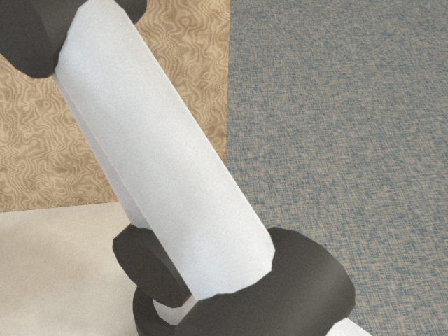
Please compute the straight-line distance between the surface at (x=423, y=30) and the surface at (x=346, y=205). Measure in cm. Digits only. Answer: 116.0
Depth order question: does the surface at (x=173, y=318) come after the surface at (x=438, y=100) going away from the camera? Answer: no
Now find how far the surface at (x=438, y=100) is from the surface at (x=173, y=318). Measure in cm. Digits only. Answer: 185.6
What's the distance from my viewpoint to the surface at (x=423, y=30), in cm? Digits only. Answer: 243.7
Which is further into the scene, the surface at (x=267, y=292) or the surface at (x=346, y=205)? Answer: surface at (x=346, y=205)
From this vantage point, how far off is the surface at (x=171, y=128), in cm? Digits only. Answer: 32.3
